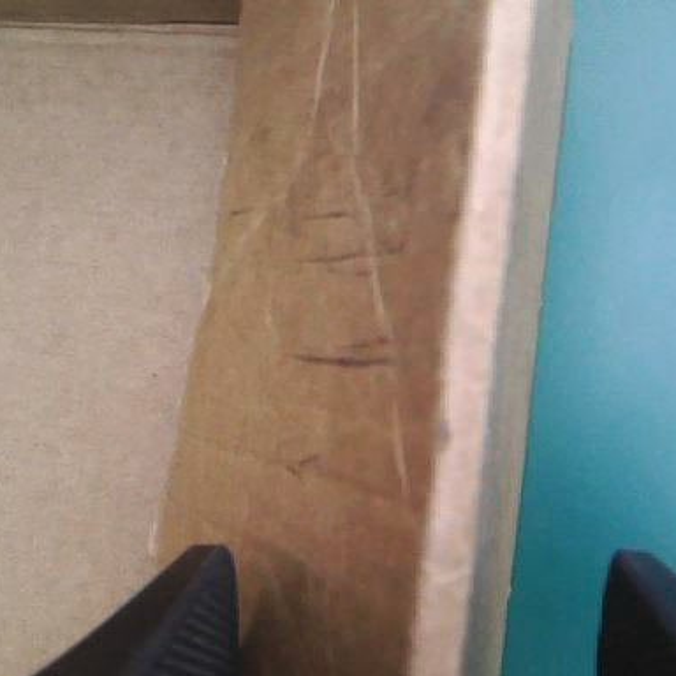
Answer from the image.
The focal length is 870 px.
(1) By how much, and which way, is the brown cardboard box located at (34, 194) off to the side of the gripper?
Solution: Left by 9.1 cm
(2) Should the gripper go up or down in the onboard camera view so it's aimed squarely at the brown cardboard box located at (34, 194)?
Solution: Up
